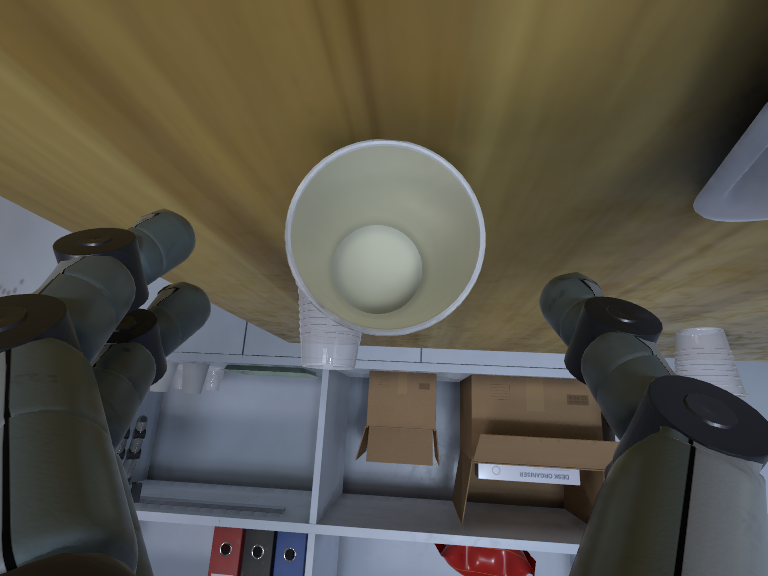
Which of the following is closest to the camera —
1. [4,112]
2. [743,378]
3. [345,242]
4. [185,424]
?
[4,112]

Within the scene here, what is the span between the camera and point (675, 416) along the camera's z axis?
74 millimetres

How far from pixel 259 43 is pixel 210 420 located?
1615 mm

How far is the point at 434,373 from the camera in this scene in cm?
117.9

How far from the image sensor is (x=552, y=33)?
0.12 m

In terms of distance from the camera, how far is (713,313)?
41.4 cm

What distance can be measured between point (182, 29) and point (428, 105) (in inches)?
3.16

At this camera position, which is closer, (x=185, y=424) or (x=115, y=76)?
(x=115, y=76)

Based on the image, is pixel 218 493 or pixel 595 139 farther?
pixel 218 493

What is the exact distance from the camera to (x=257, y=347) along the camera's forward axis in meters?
1.18

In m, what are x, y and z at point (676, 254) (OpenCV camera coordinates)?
(0.190, -0.022, 0.271)

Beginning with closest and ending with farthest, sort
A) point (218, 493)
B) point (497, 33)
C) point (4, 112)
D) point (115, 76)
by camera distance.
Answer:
point (497, 33), point (115, 76), point (4, 112), point (218, 493)

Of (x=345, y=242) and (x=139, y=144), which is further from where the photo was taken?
(x=345, y=242)

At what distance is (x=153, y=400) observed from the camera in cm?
150.7

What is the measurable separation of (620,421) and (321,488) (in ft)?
3.76

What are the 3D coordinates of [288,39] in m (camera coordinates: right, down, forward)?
(-0.028, -0.074, 0.125)

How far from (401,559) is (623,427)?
1.53m

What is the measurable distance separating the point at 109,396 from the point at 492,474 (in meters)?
1.22

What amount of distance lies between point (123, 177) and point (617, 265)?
0.31 meters

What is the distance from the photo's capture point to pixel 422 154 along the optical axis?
171 millimetres

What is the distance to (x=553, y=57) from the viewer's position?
126 mm

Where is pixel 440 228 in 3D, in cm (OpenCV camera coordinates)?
(2.8, -2.9, 20.7)

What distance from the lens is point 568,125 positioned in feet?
0.51
